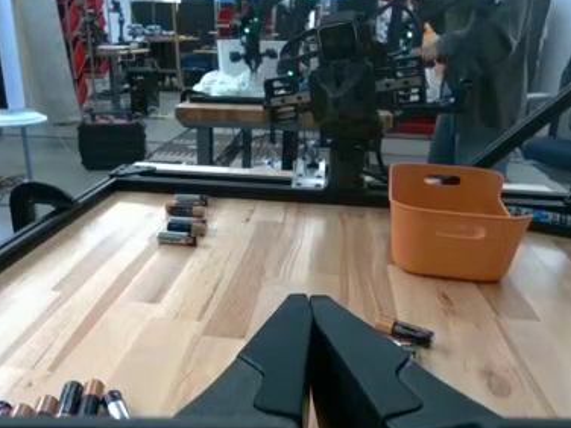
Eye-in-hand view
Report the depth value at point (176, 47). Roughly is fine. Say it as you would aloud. One hundred eighty-five inches
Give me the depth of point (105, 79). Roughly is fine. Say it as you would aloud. One hundred seventy-seven inches
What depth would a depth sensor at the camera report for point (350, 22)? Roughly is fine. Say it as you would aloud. Twenty-two inches
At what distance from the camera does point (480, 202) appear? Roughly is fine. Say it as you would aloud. Twenty-six inches
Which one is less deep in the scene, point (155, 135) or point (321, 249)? Point (321, 249)
